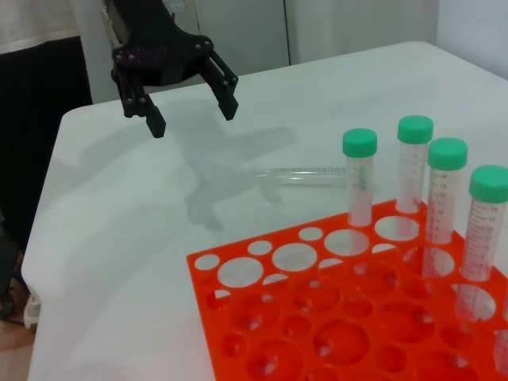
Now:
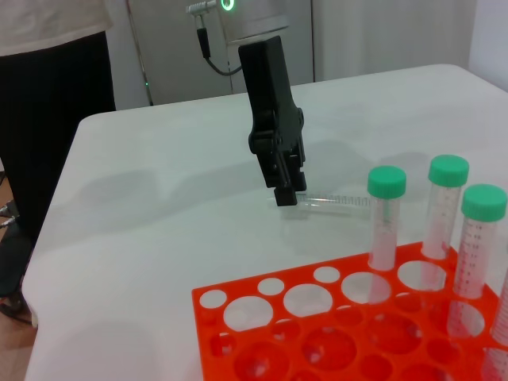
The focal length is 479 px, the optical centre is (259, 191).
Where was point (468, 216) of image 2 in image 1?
[434, 167]
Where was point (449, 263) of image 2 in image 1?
[421, 216]
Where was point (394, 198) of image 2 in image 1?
[367, 157]
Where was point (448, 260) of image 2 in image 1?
[420, 213]
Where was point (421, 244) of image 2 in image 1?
[394, 201]
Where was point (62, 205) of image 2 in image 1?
[53, 194]
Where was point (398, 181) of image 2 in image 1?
[370, 140]
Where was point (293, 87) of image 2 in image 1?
[270, 72]
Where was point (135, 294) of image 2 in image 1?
[131, 269]
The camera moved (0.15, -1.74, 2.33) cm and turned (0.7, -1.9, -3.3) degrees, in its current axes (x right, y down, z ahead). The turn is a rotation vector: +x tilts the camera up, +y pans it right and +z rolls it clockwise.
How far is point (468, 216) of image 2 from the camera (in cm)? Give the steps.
Same point in image 1: (434, 167)
Lens distortion: small
With the camera's turn undone = (434, 167) rotated by (-0.7, 1.9, 3.3) degrees = (453, 183)
Disparity in y = 183 - 216 = -33 px
Pixels from centre = 183 - 191 = -8 px
Depth = (focal length × move down - pixels from centre × move ahead) / disparity = (479 × (-1.74) - (-8) × 2.33) / (-33) = (-833.46 - (-18.64)) / (-33) = -814.82 / (-33) = 24.7 cm
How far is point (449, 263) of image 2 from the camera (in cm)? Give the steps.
Same point in image 1: (421, 216)
Lens distortion: small
With the camera's turn undone = (421, 216) rotated by (-0.7, 1.9, 3.3) degrees = (437, 232)
Disparity in y = 232 - 263 = -31 px
Pixels from centre = 232 - 191 = 41 px
Depth = (focal length × move down - pixels from centre × move ahead) / disparity = (479 × (-1.74) - 41 × 2.33) / (-31) = (-833.46 - 95.53) / (-31) = -928.99 / (-31) = 30.0 cm
